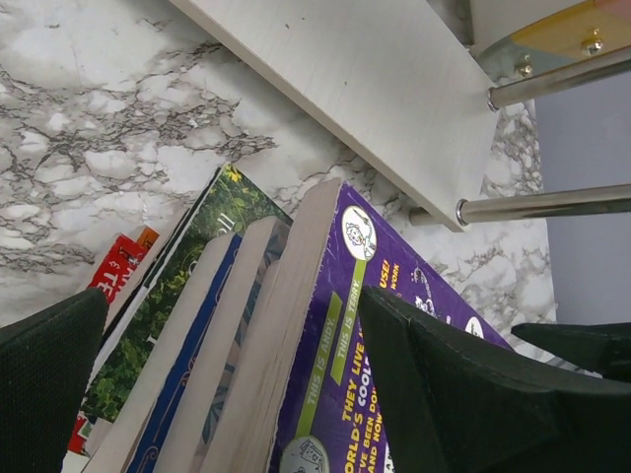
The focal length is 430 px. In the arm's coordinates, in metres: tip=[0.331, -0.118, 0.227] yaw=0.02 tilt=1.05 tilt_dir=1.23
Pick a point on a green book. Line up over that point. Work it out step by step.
Green book: pixel (232, 204)
Where the gripper would land: (153, 288)
Error right in the image ~ 0.049 m
Error up in the image ~ 0.048 m
Image right, in the arm's axes = (cos(yaw), sin(yaw)) = (cos(0.02), sin(0.02)) = (1.000, 0.020)
Image up, in the arm's axes = (-sin(yaw), cos(yaw)) = (-0.020, 1.000)
Move = error right * image right + error up * image up = 0.049 * (1.000, 0.020) + 0.048 * (-0.020, 1.000) = (0.048, 0.049) m
Target = tip + move = (0.331, -0.118) + (0.048, 0.049) = (0.379, -0.069) m
Distance to move = sqrt(0.048**2 + 0.049**2) = 0.069 m
Lined up to begin with (within 0.02 m)? 0.069 >= 0.02, so no
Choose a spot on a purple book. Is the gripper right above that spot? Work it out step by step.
Purple book: pixel (330, 439)
Where the gripper would land: (153, 288)
Error right in the image ~ 0.023 m
Error up in the image ~ -0.046 m
Image right, in the arm's axes = (cos(yaw), sin(yaw)) = (cos(0.02), sin(0.02)) = (1.000, 0.020)
Image up, in the arm's axes = (-sin(yaw), cos(yaw)) = (-0.020, 1.000)
Move = error right * image right + error up * image up = 0.023 * (1.000, 0.020) + (-0.046) * (-0.020, 1.000) = (0.024, -0.046) m
Target = tip + move = (0.331, -0.118) + (0.024, -0.046) = (0.355, -0.164) m
Distance to move = sqrt(0.024**2 + (-0.046)**2) = 0.052 m
Lined up (within 0.02 m)? 0.052 >= 0.02, so no
